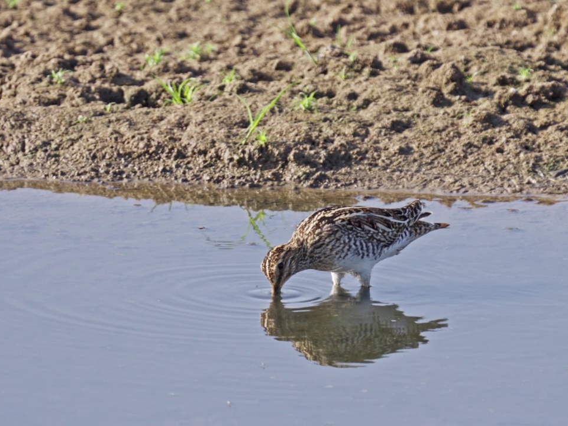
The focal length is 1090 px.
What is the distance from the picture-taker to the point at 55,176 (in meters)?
10.7

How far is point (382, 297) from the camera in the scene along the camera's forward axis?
763cm

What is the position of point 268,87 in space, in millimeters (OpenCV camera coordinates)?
(-160, -1336, 11538)

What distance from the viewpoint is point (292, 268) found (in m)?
7.63

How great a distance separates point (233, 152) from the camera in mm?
10533

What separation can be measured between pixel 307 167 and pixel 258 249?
2133 mm

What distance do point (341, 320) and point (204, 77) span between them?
5.17 meters

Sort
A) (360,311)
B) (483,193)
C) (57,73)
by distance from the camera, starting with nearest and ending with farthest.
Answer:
(360,311), (483,193), (57,73)

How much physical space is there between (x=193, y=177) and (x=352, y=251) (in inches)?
127

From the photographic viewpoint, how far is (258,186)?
10.3 meters

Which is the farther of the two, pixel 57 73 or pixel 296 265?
pixel 57 73

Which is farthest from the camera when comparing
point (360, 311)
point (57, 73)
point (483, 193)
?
point (57, 73)

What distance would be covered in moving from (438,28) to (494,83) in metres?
1.57

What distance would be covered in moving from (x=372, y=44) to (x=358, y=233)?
16.5 feet

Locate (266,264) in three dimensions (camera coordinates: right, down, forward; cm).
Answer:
(-12, 35, 741)

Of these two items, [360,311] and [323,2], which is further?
[323,2]

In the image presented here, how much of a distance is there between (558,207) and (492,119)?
64.6 inches

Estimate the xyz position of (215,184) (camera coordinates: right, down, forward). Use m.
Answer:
(-0.66, -0.27, 10.37)

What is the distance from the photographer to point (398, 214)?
802cm

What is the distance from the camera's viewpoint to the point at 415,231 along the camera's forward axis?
8053 mm

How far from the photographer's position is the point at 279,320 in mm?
7129

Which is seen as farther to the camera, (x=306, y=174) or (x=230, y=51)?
(x=230, y=51)

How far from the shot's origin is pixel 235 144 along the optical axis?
1063 centimetres
